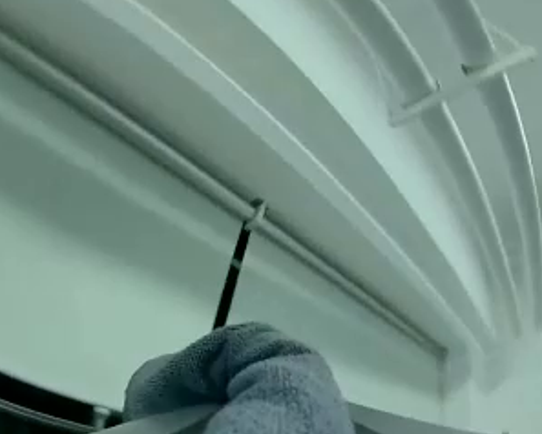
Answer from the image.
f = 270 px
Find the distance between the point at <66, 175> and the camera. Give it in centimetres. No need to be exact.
Close to 51 centimetres.
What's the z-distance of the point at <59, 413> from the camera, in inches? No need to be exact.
The depth is 13 inches.
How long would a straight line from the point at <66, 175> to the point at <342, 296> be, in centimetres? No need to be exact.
That's roughly 94 centimetres.
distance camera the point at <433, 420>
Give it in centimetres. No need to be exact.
123 centimetres.
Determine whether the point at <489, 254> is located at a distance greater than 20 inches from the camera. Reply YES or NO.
YES
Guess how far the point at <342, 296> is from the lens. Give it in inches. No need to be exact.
I'd say 39 inches.
